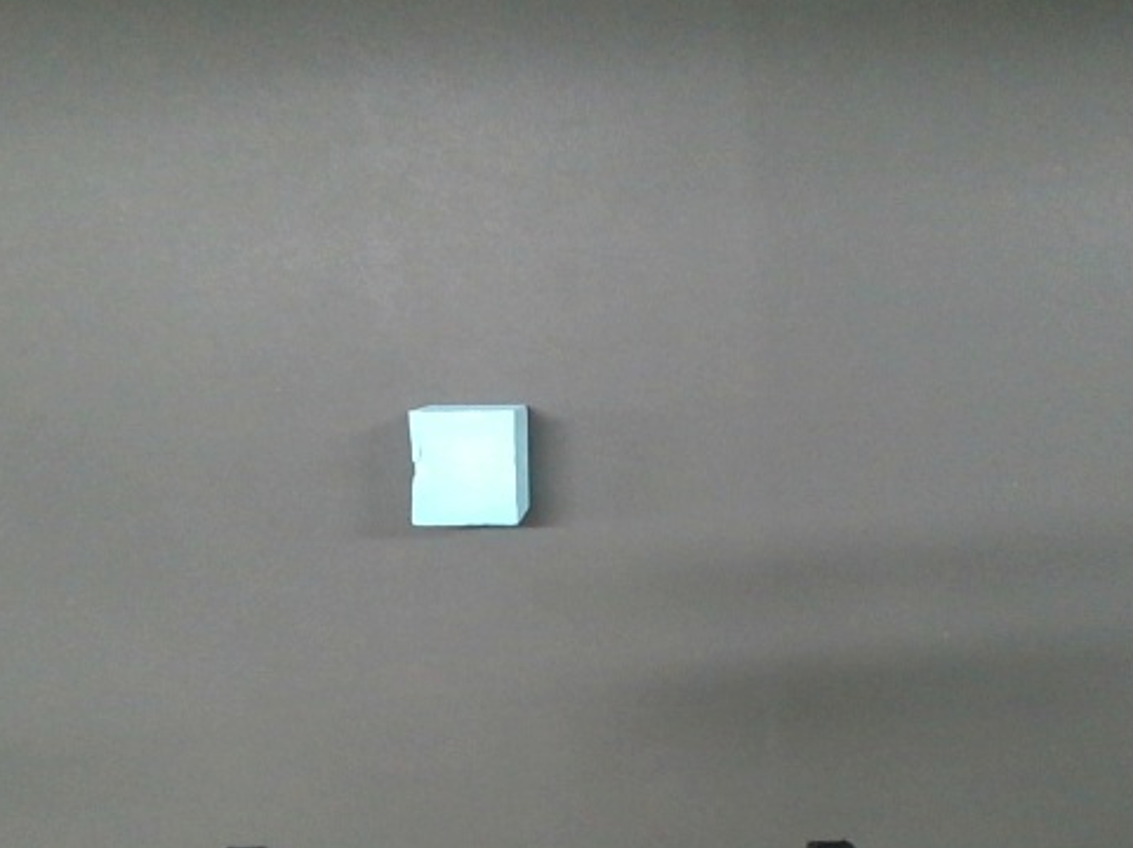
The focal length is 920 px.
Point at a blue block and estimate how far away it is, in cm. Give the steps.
Pixel: (469, 448)
Endpoints: (467, 407), (471, 525)
Size in the image = √((471 - 467)² + (525 - 407)²) = 118 px
Actual size ≈ 6.3 cm
Distance = focal length × actual size / size in the image = 920 × 6.3 / 118 = 49.1 cm
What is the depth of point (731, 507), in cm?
55.0
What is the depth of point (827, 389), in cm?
53.5
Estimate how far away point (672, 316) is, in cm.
52.7
